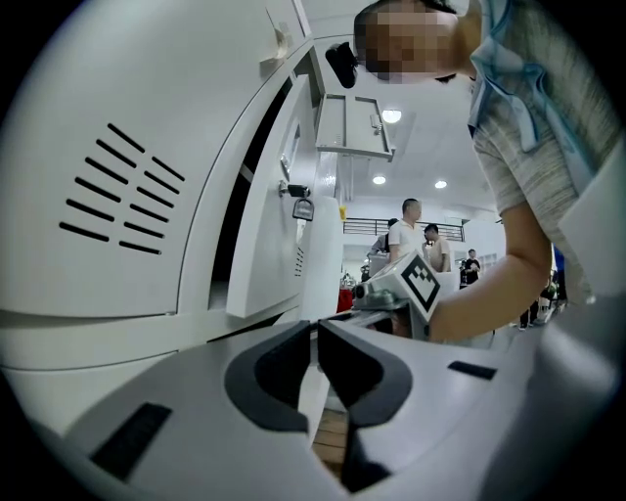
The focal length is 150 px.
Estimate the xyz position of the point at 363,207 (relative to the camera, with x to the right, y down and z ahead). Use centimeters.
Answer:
(181.8, -161.2, 525.7)

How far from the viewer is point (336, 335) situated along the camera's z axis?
8.2cm

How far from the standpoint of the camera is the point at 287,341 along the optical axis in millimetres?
76

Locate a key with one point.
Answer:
(302, 205)

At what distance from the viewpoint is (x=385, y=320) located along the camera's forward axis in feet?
0.466

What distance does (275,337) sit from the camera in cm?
7.8

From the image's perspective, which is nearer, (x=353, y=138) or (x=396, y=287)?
(x=396, y=287)

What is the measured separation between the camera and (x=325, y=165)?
0.570 m

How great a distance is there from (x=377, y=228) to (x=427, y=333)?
5567 millimetres

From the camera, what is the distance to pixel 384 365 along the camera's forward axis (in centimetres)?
5.1

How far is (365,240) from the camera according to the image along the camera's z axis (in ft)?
17.148

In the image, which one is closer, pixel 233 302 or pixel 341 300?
pixel 233 302

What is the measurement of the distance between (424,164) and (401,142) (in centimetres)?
105.8

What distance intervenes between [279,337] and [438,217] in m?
6.254

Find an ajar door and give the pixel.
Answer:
[267, 235]

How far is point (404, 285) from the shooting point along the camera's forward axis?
0.453 feet

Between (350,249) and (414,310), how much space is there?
529.0cm

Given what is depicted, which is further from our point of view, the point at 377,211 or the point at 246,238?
the point at 377,211

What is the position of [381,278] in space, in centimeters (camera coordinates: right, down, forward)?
(7.9, 3.3, 16.4)
